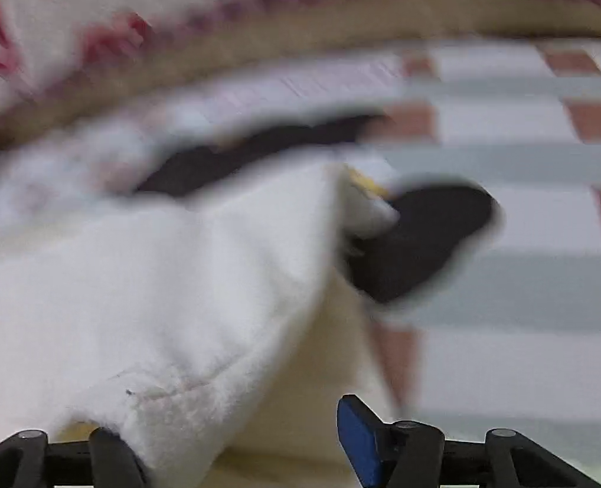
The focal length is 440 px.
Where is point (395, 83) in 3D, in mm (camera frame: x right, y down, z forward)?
(110, -189, 481)

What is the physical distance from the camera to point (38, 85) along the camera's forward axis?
0.735 m

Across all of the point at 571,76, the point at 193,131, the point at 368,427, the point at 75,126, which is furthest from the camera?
the point at 75,126

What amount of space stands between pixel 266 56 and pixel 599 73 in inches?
18.36

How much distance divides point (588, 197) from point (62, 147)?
0.883 metres

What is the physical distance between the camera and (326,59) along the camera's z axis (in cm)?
58.8

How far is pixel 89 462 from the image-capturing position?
77mm

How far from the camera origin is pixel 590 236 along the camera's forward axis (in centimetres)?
26.1

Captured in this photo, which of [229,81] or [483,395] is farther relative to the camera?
[229,81]

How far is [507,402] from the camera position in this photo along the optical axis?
210mm

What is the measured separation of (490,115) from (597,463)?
1.055 ft

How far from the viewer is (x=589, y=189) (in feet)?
0.944

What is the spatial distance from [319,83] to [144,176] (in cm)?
25.0

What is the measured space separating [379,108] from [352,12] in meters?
0.201

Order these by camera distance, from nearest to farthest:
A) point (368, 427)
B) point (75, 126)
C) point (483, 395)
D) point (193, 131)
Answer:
point (368, 427), point (483, 395), point (193, 131), point (75, 126)

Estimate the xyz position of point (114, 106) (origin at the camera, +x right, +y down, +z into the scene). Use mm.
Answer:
(-343, -269, 750)

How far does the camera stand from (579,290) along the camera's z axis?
0.238 metres

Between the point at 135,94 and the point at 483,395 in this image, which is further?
the point at 135,94

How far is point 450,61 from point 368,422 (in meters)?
0.498

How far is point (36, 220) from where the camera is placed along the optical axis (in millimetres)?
598

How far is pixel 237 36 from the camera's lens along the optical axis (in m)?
0.622

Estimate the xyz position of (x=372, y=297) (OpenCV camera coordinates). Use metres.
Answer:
(0.049, 0.035, 0.291)
